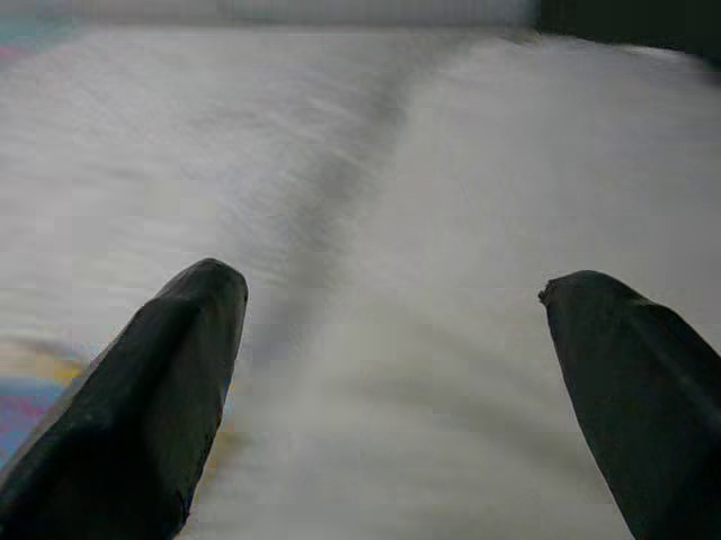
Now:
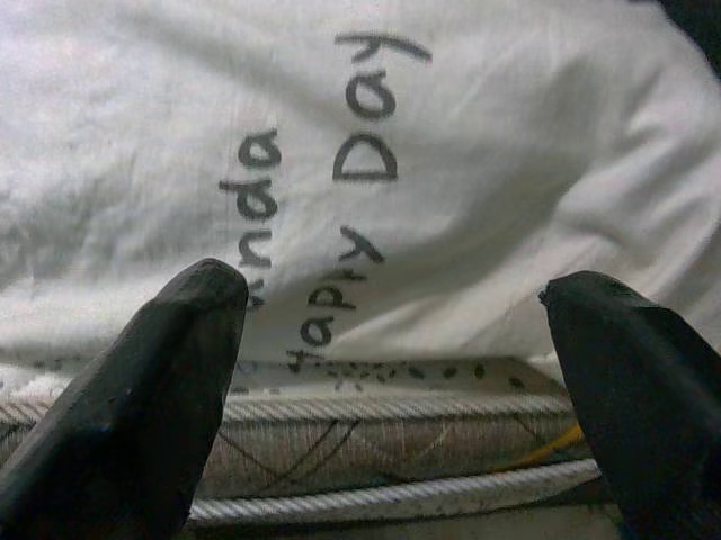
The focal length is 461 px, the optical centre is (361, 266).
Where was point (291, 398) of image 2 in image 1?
out of view
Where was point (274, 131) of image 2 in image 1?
out of view
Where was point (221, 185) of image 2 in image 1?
out of view
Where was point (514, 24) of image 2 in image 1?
out of view
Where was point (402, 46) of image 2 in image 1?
out of view
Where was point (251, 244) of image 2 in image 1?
out of view
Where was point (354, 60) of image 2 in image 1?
out of view
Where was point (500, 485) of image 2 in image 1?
out of view
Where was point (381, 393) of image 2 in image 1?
out of view
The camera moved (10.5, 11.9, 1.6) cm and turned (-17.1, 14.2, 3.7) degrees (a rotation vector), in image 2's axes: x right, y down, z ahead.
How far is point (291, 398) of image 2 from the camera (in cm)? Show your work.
In image 1: out of view, so can't triangulate
Estimated depth ≈ 22.7 cm
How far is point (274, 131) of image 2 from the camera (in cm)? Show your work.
In image 1: out of view, so can't triangulate
Estimated depth ≈ 16.6 cm
